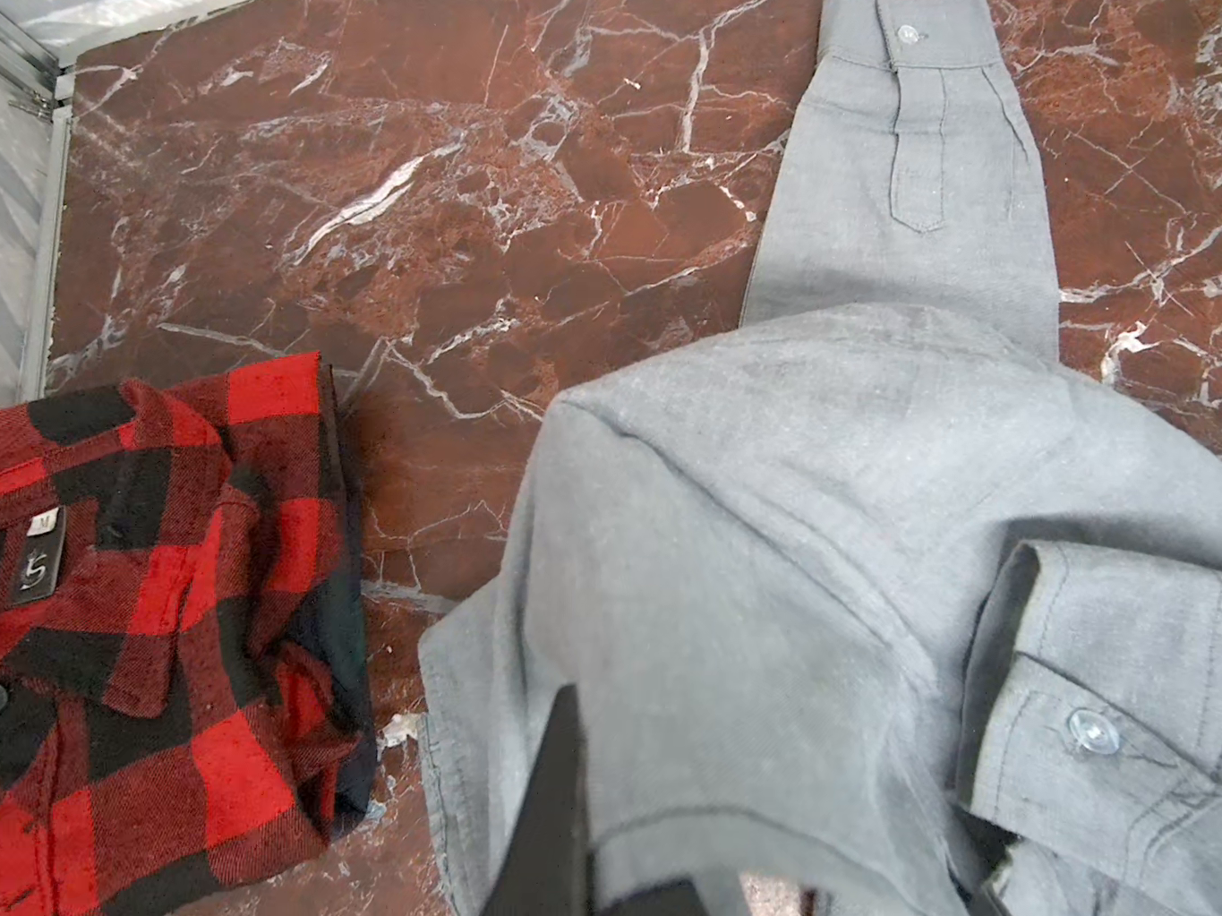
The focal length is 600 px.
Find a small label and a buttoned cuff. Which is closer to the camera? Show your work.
Small label: pixel (40, 563), depth ≈ 25.4 cm
Buttoned cuff: pixel (1144, 663), depth ≈ 17.9 cm
Compare the depths: 17.9 < 25.4
Closer to the camera: buttoned cuff
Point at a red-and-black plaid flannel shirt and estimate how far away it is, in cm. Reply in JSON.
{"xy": [112, 801], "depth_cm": 22.4}
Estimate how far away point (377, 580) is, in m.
0.312
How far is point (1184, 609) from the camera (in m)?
0.178
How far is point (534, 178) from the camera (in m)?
0.364
